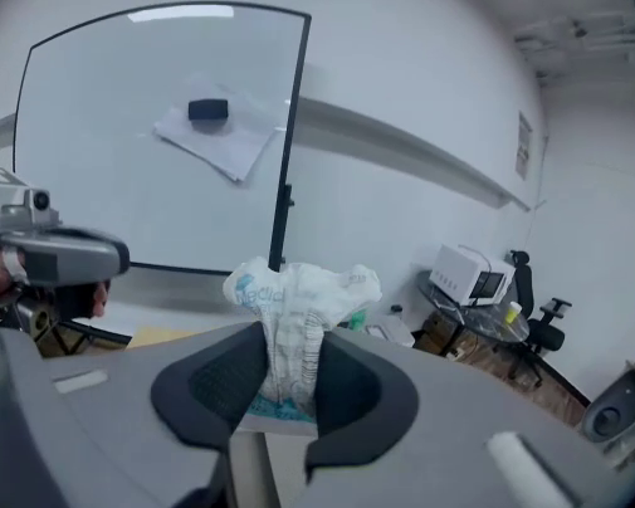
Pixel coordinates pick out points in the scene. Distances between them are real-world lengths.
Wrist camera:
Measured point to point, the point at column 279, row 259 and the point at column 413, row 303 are 52 inches apart.
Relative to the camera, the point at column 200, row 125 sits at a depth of 16 inches.
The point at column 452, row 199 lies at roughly 47 inches from the camera.
